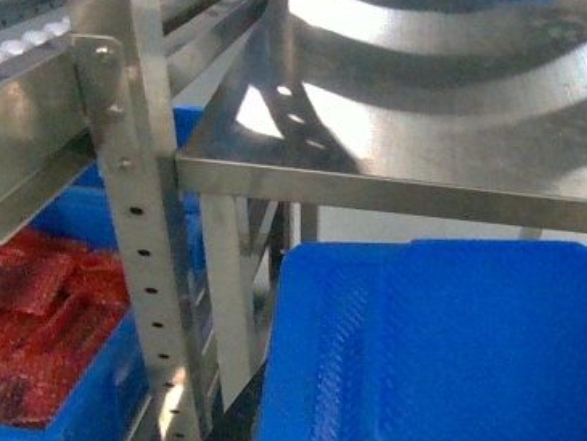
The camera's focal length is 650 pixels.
> Find the distance between the point at x=394, y=131 and the camera.
25.7 inches
> Tell me how far into the scene the point at x=531, y=395 sits, measured from the camera.
2.5 inches
> Which one is more in the foreground, the point at x=124, y=65 or the point at x=438, y=385?
the point at x=438, y=385
> what is distance of the point at x=439, y=98 to the camera
28.2 inches
> Along the viewing direction, how far away is the point at x=279, y=335?
2.8 inches
> How far away from the viewer does the point at x=496, y=422 sit?
2.4 inches
